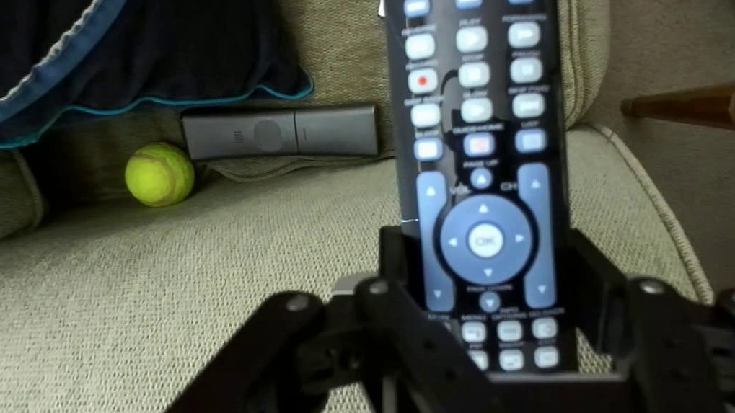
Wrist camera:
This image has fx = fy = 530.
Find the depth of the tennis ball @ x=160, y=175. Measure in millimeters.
I'd estimate 516 millimeters.

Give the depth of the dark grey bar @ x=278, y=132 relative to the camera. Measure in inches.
Somewhere near 20.2 inches.

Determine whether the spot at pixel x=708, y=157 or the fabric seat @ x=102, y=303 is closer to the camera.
The fabric seat @ x=102, y=303 is closer to the camera.

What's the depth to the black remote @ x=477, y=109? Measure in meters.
0.147 meters, roughly.

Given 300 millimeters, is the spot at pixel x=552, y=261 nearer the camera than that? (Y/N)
Y

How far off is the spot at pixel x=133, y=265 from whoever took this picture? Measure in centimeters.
About 37.0 centimeters from the camera.

